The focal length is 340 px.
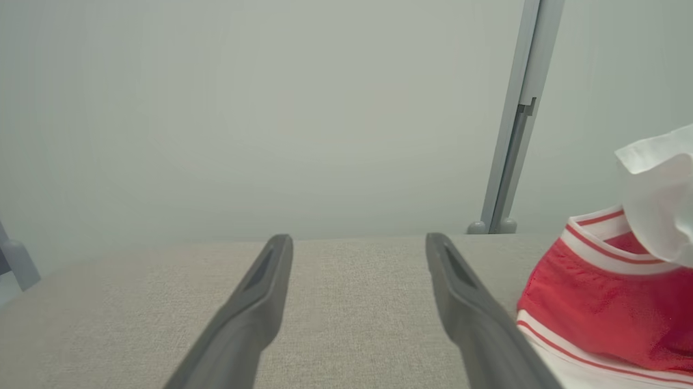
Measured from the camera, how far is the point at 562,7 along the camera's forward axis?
0.578 m

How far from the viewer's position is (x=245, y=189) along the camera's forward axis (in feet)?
2.148

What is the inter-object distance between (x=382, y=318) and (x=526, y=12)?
0.591 metres

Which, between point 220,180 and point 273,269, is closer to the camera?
point 273,269

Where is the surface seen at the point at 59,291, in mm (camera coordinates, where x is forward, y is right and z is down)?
(335, -288, 98)

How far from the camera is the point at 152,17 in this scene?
1.775 ft

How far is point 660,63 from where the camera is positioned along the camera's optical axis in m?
0.613

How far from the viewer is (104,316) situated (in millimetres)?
292

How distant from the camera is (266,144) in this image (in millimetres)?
627

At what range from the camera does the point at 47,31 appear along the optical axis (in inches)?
20.95

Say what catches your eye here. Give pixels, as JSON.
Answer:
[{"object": "garment", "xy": [646, 300]}]

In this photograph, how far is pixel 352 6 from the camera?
21.92 inches

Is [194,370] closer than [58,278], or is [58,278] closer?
[194,370]

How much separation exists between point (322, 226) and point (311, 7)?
39.3cm

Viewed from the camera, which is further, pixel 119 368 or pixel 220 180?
pixel 220 180

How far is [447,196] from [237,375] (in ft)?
2.205

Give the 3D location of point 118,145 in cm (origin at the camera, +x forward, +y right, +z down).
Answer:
(60.5, -39.7, -8.6)

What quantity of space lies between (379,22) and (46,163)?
63.0 cm
